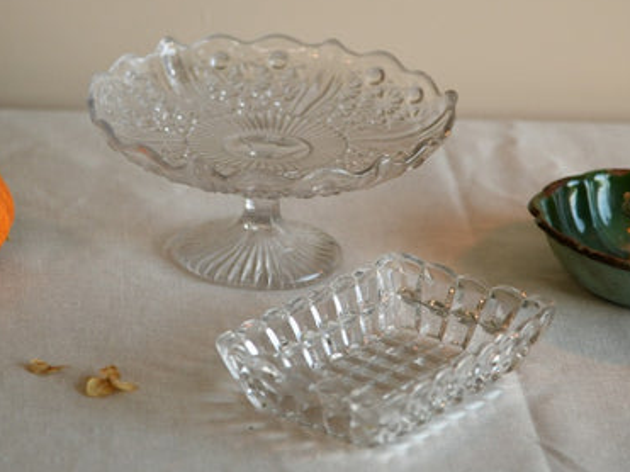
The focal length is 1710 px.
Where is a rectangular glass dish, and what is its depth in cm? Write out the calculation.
Location: (382, 347)
Edge pixels: (233, 374), (552, 313)
Size in the image = √((552 − 233)² + (374 − 313)²) = 325 px
Actual size ≈ 16.9 cm
Depth = focal length × actual size / size in the image = 1710 × 16.9 / 325 = 88.9 cm
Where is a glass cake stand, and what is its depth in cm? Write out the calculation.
Location: (269, 138)
Edge pixels: (109, 141), (449, 131)
Size in the image = √((449 − 109)² + (141 − 131)²) = 340 px
Actual size ≈ 20.6 cm
Depth = focal length × actual size / size in the image = 1710 × 20.6 / 340 = 103.6 cm
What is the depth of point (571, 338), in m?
0.92
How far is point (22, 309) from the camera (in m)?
0.92
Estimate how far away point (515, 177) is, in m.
1.13
